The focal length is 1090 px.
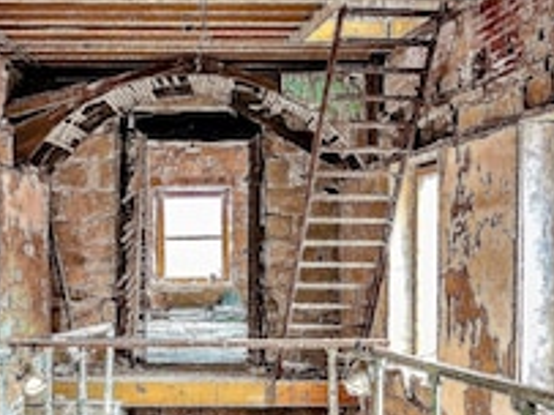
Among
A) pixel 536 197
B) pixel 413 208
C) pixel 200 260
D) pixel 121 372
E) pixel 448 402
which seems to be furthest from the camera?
pixel 200 260

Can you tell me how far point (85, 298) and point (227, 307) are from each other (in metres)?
6.64

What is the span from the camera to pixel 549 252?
23.7 feet

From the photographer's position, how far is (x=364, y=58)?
10985 mm

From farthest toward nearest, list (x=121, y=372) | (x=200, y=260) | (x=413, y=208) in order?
(x=200, y=260) → (x=121, y=372) → (x=413, y=208)

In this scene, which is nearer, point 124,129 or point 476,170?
point 476,170

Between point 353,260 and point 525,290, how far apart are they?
12.2 ft

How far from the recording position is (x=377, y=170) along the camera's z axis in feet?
33.6

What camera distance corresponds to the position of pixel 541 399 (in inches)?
163

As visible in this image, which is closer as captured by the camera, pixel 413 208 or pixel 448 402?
pixel 448 402

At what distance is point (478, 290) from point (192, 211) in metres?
11.5

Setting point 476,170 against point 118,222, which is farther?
point 118,222

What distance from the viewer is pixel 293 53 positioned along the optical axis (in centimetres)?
1089

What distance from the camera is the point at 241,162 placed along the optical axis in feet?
57.7

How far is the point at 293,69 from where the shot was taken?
11.7 meters

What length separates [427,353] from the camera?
379 inches

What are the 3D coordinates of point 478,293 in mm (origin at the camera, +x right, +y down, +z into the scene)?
(1453, 626, 8075)

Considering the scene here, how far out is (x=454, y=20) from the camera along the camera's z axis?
901cm

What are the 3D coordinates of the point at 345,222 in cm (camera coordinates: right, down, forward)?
(62, 14, 1017)

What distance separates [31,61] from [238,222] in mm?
7576

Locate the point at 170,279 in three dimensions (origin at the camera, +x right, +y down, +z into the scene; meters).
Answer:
(-1.88, 1.27, 19.02)

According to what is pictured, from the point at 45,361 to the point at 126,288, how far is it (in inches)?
199

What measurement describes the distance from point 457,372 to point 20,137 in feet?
23.1
